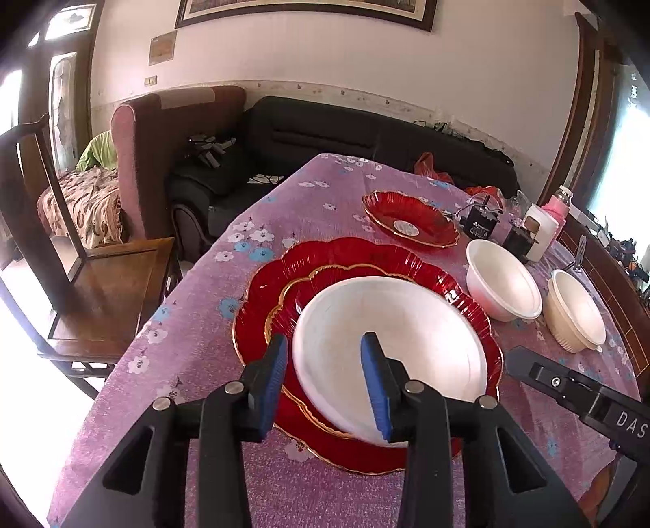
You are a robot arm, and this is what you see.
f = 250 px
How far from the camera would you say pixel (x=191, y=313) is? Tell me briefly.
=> Close to 188mm.
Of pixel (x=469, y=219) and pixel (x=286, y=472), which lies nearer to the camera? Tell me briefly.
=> Pixel (x=286, y=472) is nearer the lens.
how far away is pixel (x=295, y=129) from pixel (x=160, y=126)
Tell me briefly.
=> Somewhere around 782mm.
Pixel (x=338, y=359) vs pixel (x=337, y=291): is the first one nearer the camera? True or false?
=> True.
